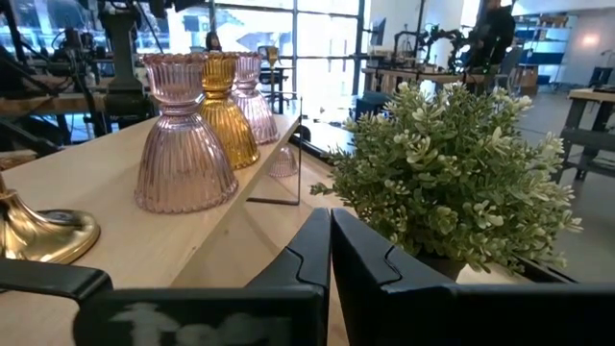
How far away does point (x=135, y=224) sit from the point where this was shot?
1) 3.2 inches 2) 6.9 inches 3) 1.5 inches

2)

Depth-wise, point (x=438, y=238) or point (x=191, y=36): which comes first?
1) point (x=438, y=238) 2) point (x=191, y=36)

1)

how far apart point (x=71, y=76) and point (x=189, y=33)
1) 611.2 inches 2) 336.2 inches 3) 101.8 inches 4) 185.0 inches

3)

distance camera point (x=189, y=33)
1) 149.6 inches 2) 82.9 inches

1)

Work out how far point (x=492, y=160) is from the camera's viewpoint.
1) 8.6 inches 2) 4.3 inches 3) 2.2 inches 4) 17.2 inches

1)

Estimate depth: point (x=276, y=171).
1) 15.5 inches 2) 24.4 inches

2)

How far away does point (x=71, y=76) sit from the point where this was shot?
1) 131.3 inches 2) 60.8 inches 3) 283.6 inches

2)

